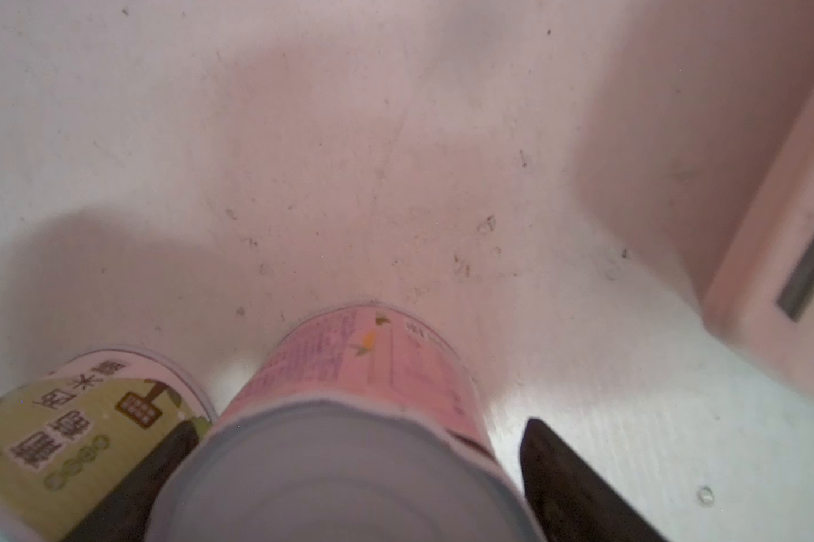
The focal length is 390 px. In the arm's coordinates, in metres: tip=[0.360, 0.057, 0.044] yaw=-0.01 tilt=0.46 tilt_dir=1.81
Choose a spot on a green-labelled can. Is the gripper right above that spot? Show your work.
Green-labelled can: at (79, 427)
Spot straight below the gripper: (361, 383)
Offset right in the image ~ -0.066 m
Offset up in the image ~ 0.002 m
Image right, in the arm's axes = (cos(yaw), sin(yaw)) = (cos(-0.01), sin(-0.01)) = (1.000, -0.010)
Image up, in the arm's axes = (-sin(yaw), cos(yaw)) = (0.010, 1.000)
Move = offset right * image right + offset up * image up = -0.066 * (1.000, -0.010) + 0.002 * (0.010, 1.000) = (-0.066, 0.003) m
Goal = tip + move = (0.360, 0.057) + (-0.066, 0.003) = (0.294, 0.060) m
Distance to move = sqrt((-0.066)**2 + 0.003**2) = 0.066 m
Lined up (within 0.02 m)? 0.066 >= 0.02, so no
